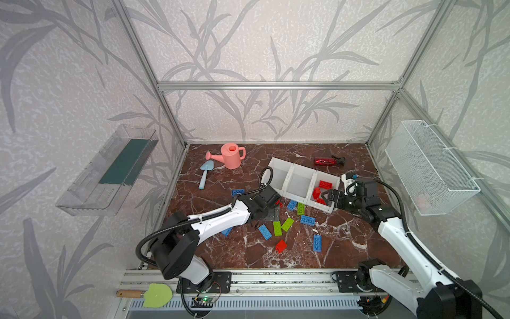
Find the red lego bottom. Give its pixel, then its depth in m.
(281, 245), 0.814 m
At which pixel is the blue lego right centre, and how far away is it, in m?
(304, 219), 0.898 m
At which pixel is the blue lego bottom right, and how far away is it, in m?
(317, 239), 0.836 m
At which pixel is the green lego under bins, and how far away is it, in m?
(301, 206), 0.939 m
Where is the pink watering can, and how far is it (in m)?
(232, 155), 1.026 m
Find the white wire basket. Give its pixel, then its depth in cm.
(438, 182), 63.0 cm
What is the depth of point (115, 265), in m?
0.733
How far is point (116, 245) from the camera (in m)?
0.735
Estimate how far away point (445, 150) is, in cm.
70.5
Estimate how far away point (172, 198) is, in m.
0.989
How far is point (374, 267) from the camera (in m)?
0.644
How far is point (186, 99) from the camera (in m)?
1.038
